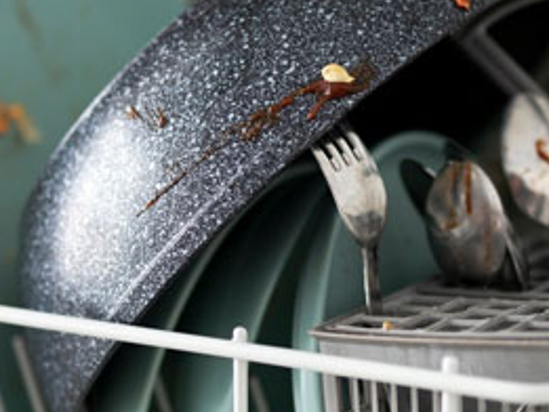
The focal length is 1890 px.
The segment joining the fork at [356, 200] and the frying pan at [261, 104] has a length of 54 mm.
The fork at [356, 200] lies at roughly 756 mm from the camera.
Along the camera's viewing axis, the frying pan at [261, 104] is 751 mm out.
